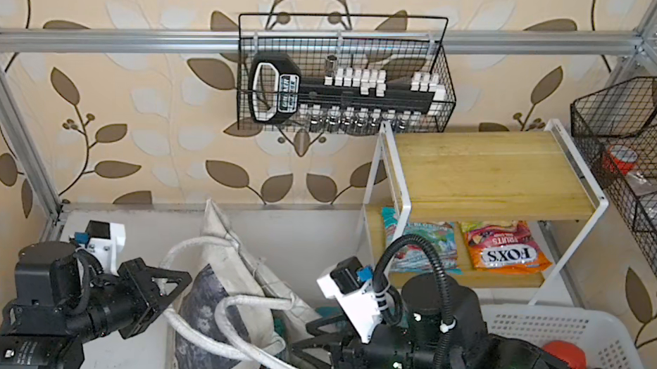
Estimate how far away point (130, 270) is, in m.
0.607
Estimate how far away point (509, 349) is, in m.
0.518
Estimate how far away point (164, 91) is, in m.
1.027
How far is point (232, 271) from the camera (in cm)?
80.1
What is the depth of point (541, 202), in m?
0.778
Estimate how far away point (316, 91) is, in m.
0.855
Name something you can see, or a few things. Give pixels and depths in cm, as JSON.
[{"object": "orange Fox's candy bag", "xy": [496, 247], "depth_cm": 90.6}, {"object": "black tool in basket", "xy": [277, 93], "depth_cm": 85.4}, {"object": "plastic bottle red cap", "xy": [653, 197], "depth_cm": 71.5}]
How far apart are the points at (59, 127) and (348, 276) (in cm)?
80.7
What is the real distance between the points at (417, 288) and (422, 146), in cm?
42.6
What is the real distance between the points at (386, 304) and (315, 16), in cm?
58.9
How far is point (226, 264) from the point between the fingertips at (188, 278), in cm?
11.7
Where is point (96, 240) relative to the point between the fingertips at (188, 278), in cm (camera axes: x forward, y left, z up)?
-5.2, 10.7, 5.0
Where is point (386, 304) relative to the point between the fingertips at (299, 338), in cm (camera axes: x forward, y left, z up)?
-8.9, -9.2, 5.1
